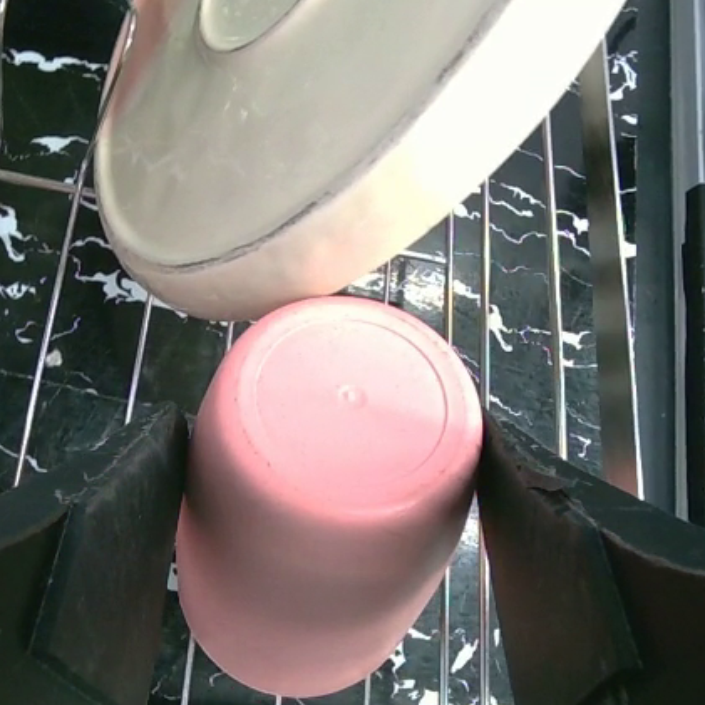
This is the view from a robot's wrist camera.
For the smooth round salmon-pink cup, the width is 5.3 cm.
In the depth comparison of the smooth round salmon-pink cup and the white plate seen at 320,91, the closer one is the smooth round salmon-pink cup.
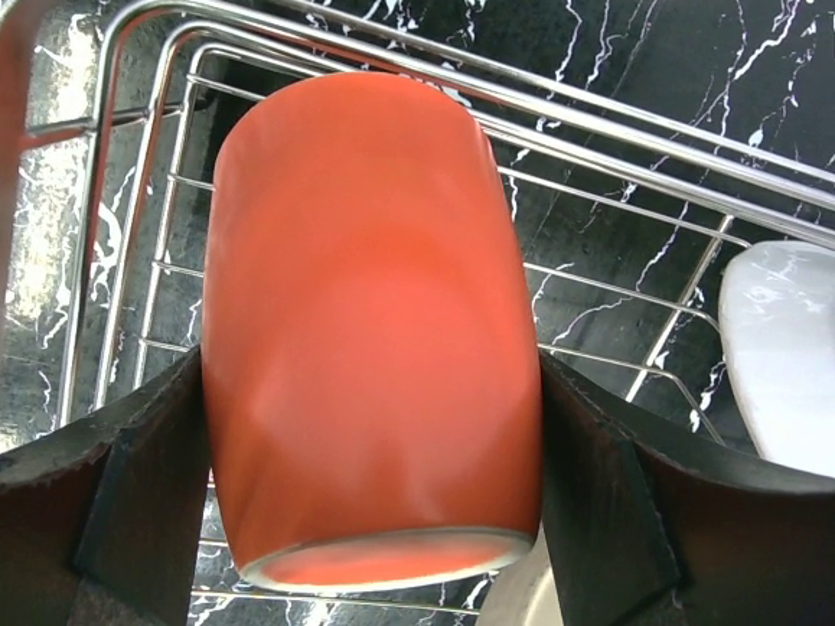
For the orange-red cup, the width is 7.0 cm.
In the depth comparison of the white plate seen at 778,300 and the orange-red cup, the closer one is the orange-red cup.
